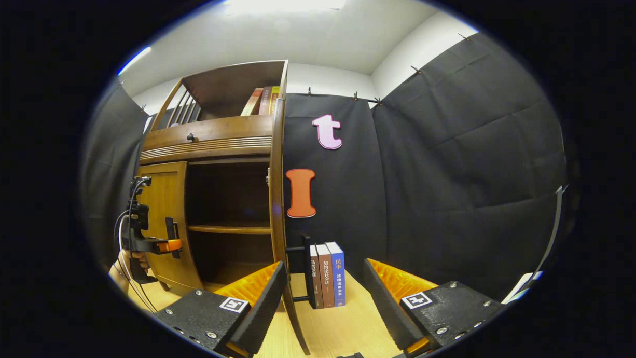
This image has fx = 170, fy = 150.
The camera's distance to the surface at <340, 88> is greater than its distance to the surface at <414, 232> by 49.7 inches.
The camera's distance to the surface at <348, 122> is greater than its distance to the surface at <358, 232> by 7.9 inches.
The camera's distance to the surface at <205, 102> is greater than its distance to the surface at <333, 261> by 13.1 inches.
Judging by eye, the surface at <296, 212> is 37.2 inches from the camera.
